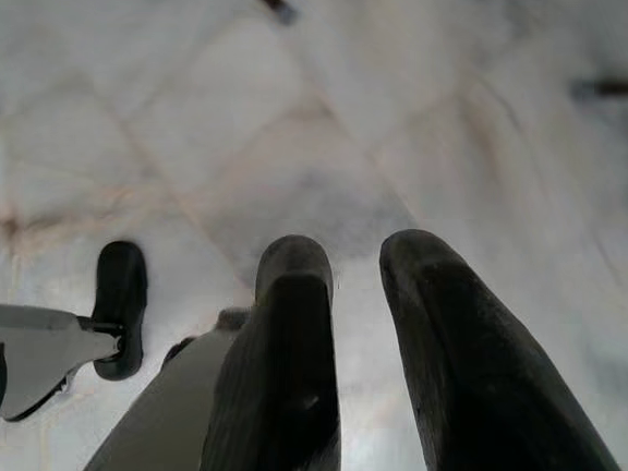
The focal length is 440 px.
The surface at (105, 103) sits 622 millimetres from the camera.
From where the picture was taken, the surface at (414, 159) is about 665 millimetres away.
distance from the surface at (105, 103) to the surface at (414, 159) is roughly 458 millimetres
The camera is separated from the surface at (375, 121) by 658 millimetres.
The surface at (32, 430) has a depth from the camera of 622 millimetres.
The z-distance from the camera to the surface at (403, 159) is 664 millimetres.
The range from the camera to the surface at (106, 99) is 622 millimetres.
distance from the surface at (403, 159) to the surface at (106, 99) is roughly 441 millimetres
